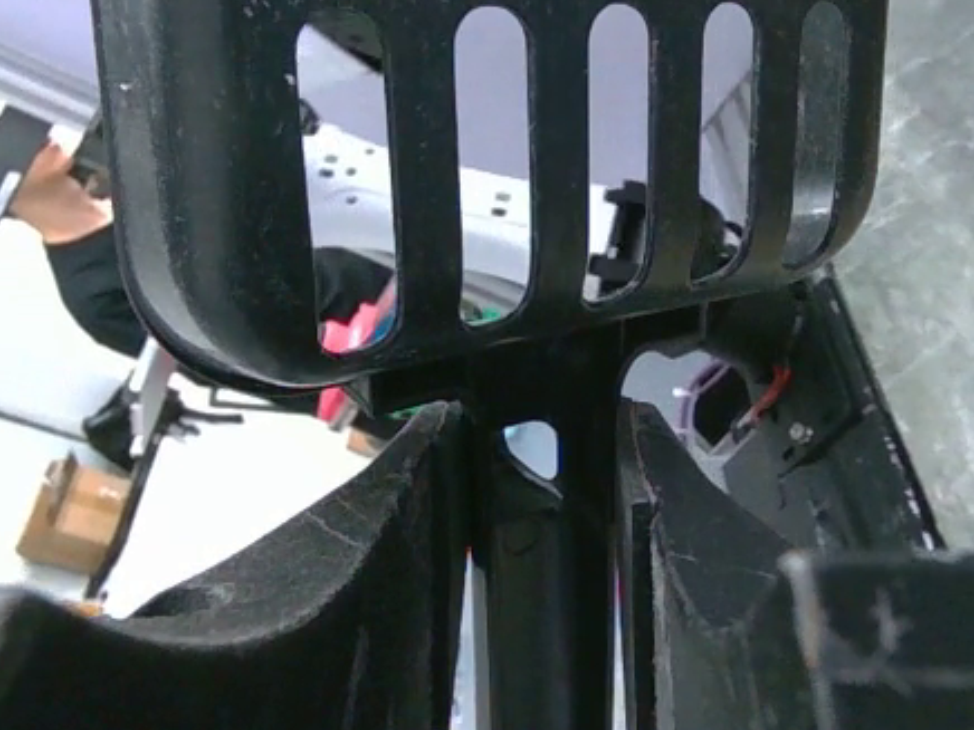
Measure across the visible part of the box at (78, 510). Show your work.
True span ≈ 34.4 cm
Endpoints: (56, 569), (95, 469)
Span in the image = √((95 − 56)² + (569 − 469)²) = 107 px
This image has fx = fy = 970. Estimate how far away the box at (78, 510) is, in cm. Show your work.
Depth = focal length × true span ÷ span in the image = 970 × 34.4 ÷ 107 = 311.9 cm
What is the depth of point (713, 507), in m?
0.096
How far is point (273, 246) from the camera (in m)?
0.099
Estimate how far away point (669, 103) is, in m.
0.113
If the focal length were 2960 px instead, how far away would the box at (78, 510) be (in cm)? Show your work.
Depth = focal length × true span ÷ span in the image = 2960 × 34.4 ÷ 107 = 951.6 cm
